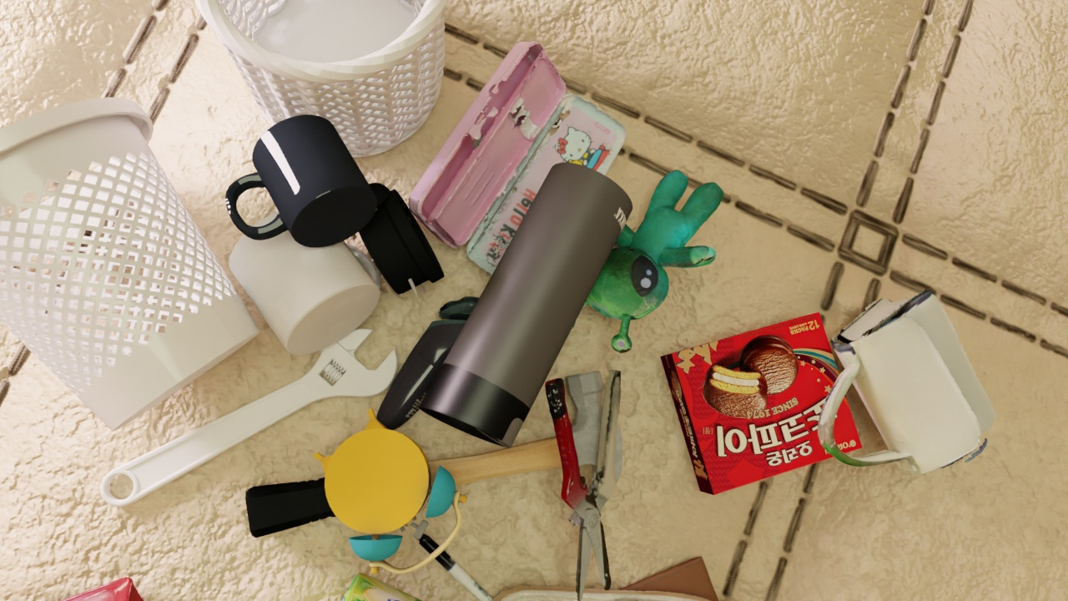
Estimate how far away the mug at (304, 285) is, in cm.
66.1
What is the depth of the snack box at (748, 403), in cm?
72.7
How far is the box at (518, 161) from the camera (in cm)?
72.5
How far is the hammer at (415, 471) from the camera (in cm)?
67.9
